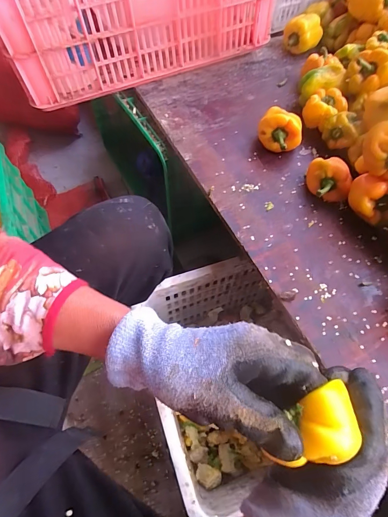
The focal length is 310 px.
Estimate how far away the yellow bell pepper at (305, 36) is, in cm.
79.9
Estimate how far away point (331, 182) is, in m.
0.513
